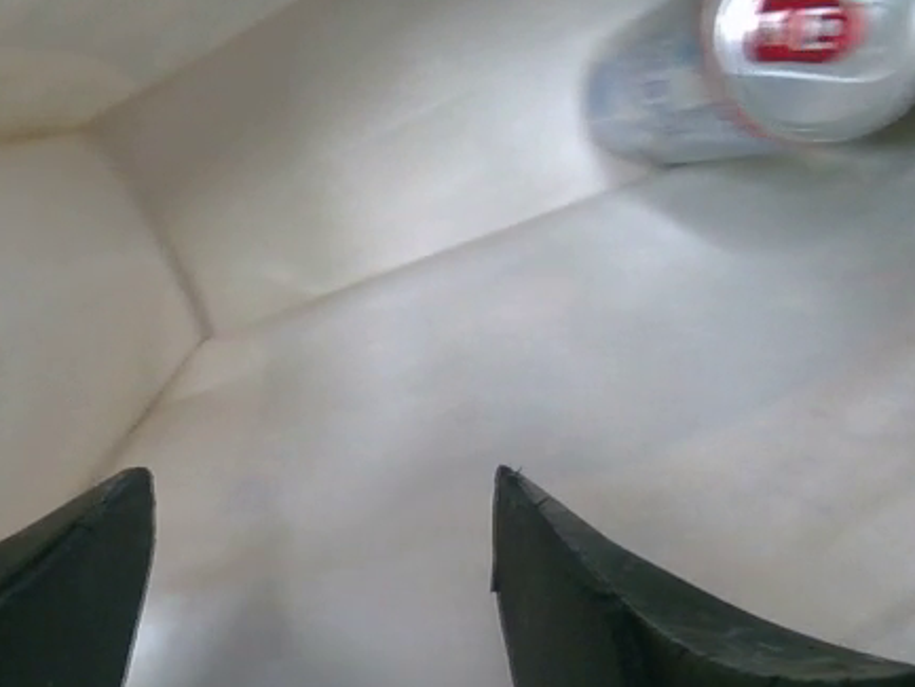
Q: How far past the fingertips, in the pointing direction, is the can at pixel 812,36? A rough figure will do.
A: About 10 centimetres
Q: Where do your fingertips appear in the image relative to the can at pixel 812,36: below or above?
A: Below
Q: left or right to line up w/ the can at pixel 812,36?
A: Right
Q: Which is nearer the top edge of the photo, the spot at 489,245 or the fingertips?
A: The spot at 489,245
